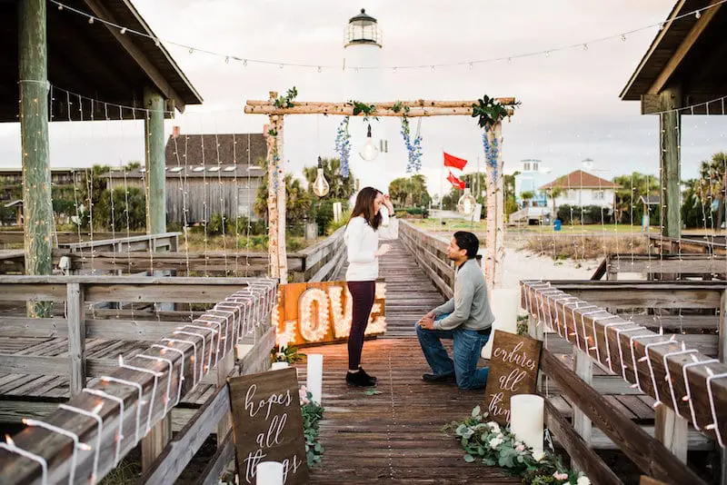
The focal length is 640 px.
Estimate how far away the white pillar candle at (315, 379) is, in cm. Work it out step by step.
Opposite edges: (314, 353), (313, 401)
Physical size ≈ 36.5 cm
Apparent size = √((314 - 313)² + (401 - 353)²) = 48 px
Depth = focal length × physical size / apparent size = 640 × 36.5 / 48 = 486.7 cm
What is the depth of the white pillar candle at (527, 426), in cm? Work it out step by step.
Opposite edges: (534, 394), (534, 452)
Physical size ≈ 33.8 cm
Apparent size = 452 - 394 = 58 px
Depth = focal length × physical size / apparent size = 640 × 33.8 / 58 = 373.0 cm
